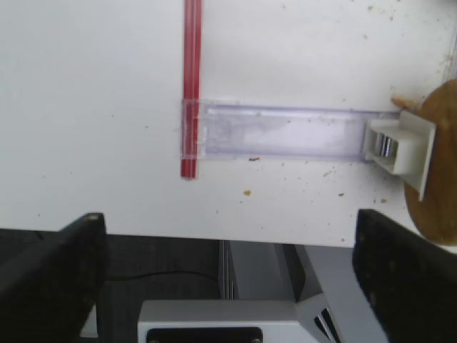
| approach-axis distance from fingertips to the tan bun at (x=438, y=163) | 6cm |
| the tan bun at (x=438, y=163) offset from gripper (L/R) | right 11cm |
